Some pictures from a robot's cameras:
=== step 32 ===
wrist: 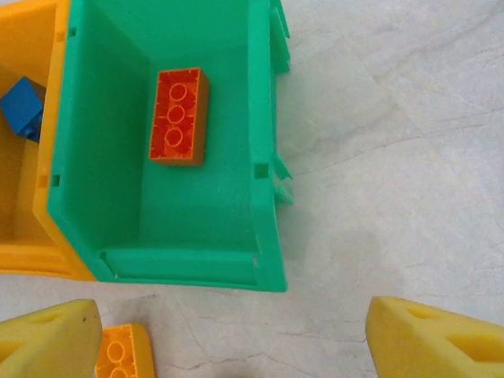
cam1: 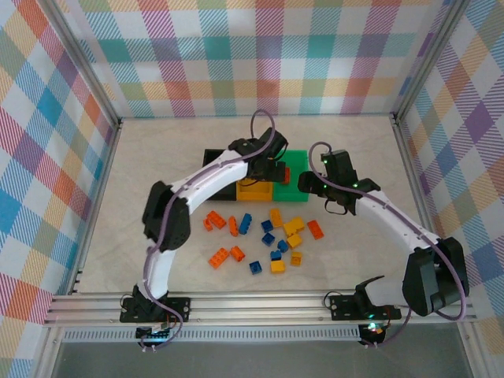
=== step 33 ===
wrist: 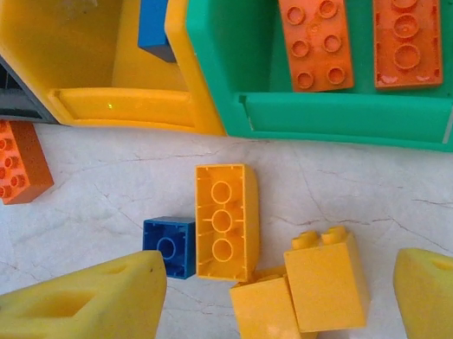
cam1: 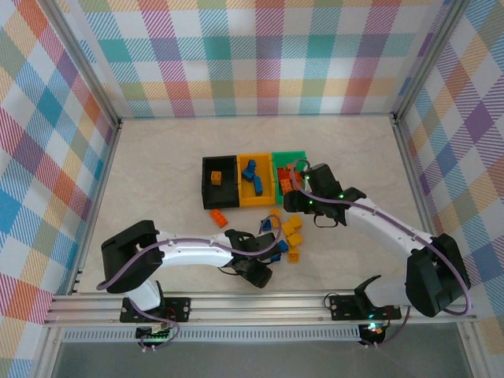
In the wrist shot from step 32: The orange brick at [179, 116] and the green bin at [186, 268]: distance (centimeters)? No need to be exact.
approximately 10 centimetres
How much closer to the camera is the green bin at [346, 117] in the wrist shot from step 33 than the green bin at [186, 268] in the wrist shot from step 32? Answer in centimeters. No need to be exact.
4 centimetres
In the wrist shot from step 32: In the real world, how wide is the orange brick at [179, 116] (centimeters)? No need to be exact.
approximately 4 centimetres
